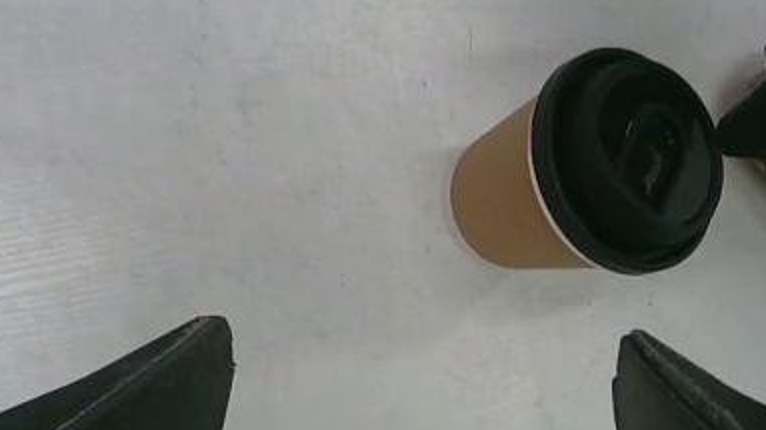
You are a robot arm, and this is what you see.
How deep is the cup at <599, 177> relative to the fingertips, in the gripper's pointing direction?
11.4 cm
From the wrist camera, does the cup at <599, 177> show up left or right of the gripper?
right
